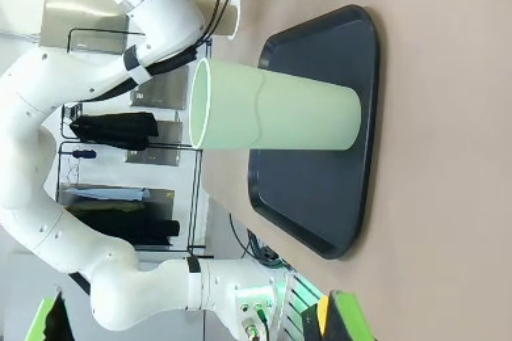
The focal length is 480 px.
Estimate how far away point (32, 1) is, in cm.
411.9
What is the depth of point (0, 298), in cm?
417.7
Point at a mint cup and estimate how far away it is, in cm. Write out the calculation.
Pixel: (244, 106)
Edges: (274, 148), (275, 72)
Size in the image = √((275 − 274)² + (148 − 72)²) = 76 px
Actual size ≈ 7.2 cm
Distance = focal length × actual size / size in the image = 480 × 7.2 / 76 = 45.5 cm
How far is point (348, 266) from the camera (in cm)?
45.7
